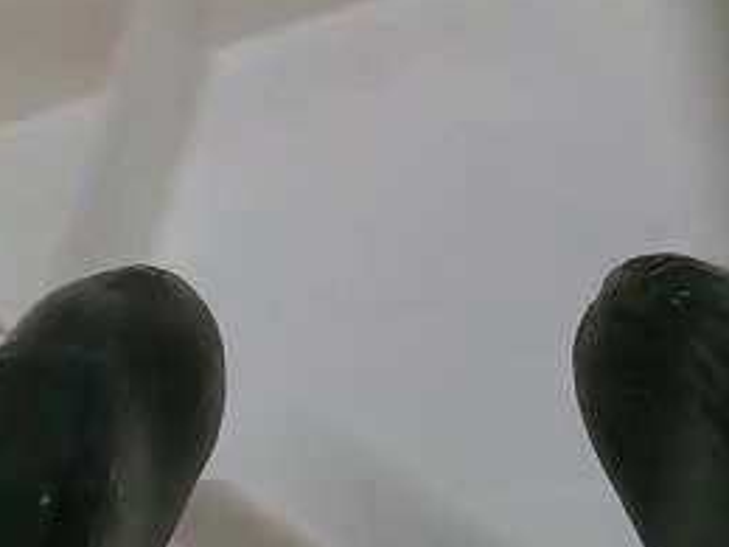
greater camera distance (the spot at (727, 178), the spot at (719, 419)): the spot at (727, 178)
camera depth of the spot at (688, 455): 3.2 inches
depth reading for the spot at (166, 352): 3.4 inches
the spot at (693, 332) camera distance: 3.2 inches
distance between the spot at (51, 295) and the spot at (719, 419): 2.0 inches
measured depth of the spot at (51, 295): 3.5 inches
